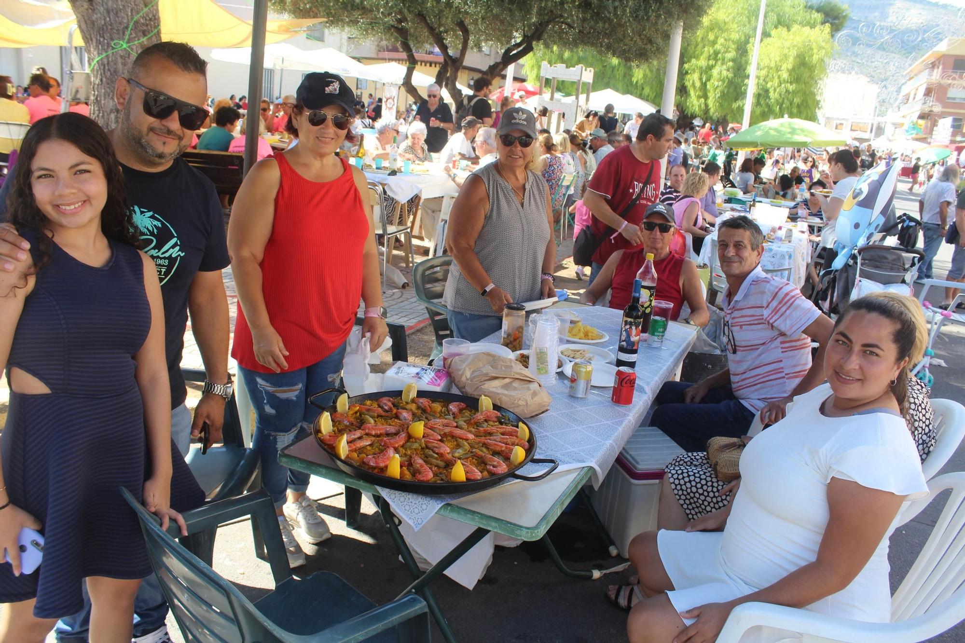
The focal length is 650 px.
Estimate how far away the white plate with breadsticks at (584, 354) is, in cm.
325.0
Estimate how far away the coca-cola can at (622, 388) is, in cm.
268.0
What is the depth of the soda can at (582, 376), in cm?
271.5
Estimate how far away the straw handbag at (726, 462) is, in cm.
277.9
